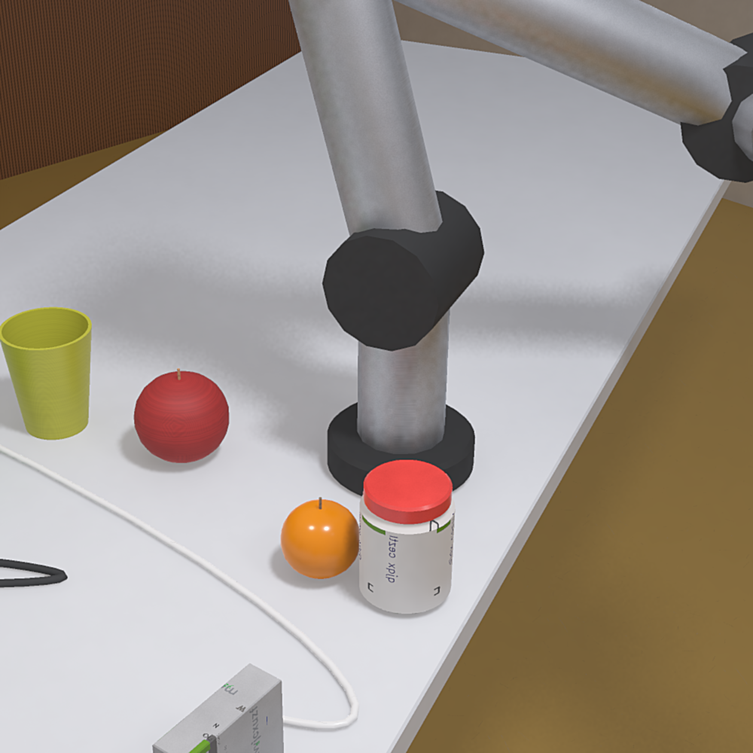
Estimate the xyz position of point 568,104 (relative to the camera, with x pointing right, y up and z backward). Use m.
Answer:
(0.291, 0.412, -2.042)

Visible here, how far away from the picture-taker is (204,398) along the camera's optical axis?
1.158 meters

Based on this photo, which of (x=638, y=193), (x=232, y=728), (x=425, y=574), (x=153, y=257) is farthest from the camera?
(x=638, y=193)

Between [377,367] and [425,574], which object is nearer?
[425,574]

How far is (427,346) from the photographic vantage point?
1.100 meters

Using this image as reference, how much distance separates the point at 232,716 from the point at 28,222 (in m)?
0.962

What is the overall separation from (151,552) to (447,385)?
1.202 ft

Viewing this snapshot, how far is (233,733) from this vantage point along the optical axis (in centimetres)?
82.8

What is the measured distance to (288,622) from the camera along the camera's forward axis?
100.2 cm

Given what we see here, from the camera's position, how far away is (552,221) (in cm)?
166.2

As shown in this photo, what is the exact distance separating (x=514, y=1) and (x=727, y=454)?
1983 millimetres

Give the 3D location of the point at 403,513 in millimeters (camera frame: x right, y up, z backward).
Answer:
(19, -99, -969)

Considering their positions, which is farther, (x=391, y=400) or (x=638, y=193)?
(x=638, y=193)

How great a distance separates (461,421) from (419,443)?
0.064 metres

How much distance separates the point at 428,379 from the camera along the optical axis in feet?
3.663

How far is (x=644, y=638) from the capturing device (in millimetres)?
2335

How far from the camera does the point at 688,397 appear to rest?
3.038m

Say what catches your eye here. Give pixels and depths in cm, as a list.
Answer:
- jar (406, 537): 97.6 cm
